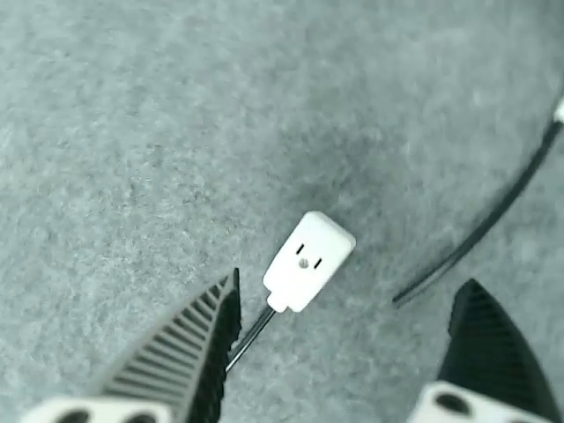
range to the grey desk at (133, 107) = 28 cm
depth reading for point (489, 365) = 8 cm
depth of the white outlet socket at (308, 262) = 21 cm
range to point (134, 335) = 25 cm
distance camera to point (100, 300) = 26 cm
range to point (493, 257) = 21 cm
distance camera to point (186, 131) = 27 cm
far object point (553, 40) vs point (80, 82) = point (80, 82)
